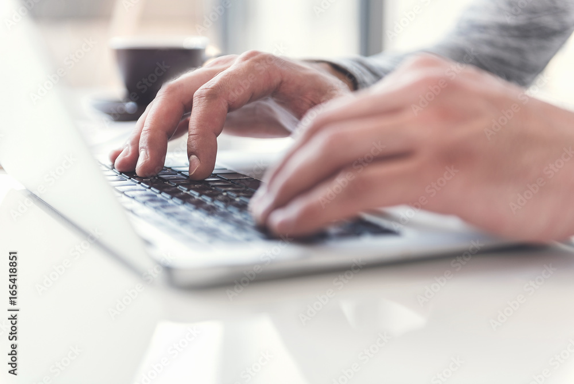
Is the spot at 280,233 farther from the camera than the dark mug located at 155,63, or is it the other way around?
dark mug located at 155,63
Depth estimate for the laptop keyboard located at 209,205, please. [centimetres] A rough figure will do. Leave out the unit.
56
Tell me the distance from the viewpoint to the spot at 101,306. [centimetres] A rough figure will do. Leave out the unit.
46
